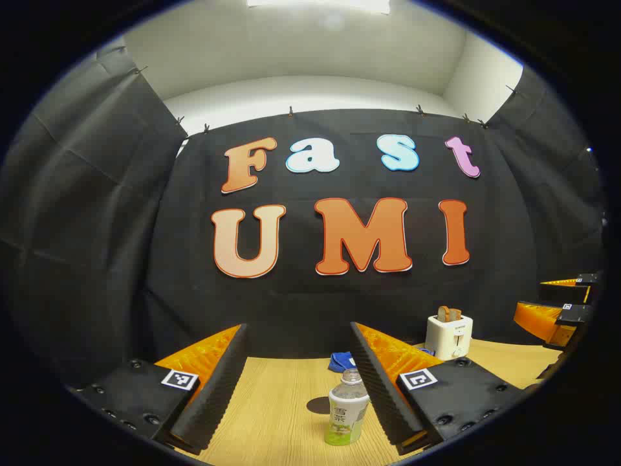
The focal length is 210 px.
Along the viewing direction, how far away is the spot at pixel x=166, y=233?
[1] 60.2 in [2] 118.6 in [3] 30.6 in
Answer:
3
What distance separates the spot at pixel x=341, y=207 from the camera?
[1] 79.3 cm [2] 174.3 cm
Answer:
1
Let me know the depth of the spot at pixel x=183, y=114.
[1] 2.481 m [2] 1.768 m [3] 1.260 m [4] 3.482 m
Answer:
3
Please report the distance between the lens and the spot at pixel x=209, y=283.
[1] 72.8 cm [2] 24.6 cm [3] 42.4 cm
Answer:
1
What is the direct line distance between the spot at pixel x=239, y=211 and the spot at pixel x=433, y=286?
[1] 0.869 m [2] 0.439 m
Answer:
1
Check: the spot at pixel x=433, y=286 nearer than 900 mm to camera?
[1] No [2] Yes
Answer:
2
